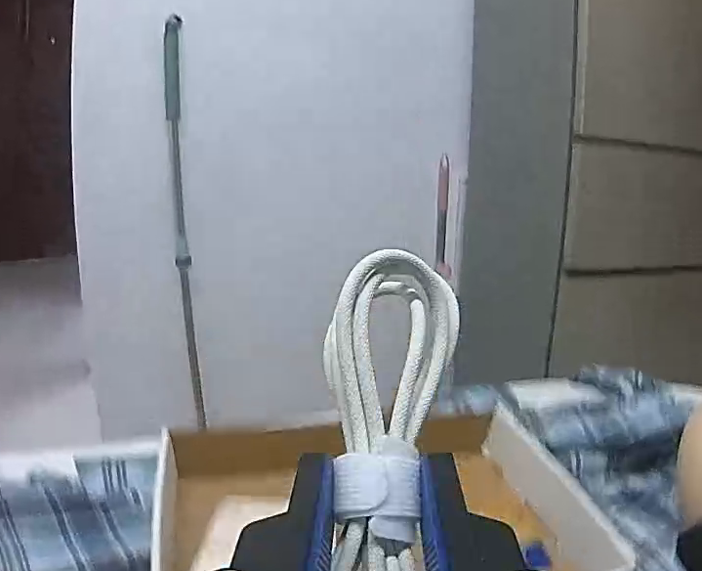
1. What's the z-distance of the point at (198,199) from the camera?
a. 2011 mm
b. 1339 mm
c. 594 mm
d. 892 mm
b.
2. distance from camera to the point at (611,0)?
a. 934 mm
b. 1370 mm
a.
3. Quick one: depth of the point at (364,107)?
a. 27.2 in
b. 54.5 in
b.
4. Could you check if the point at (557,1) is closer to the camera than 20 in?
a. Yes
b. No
b.
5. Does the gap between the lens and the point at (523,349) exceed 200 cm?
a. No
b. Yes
a.
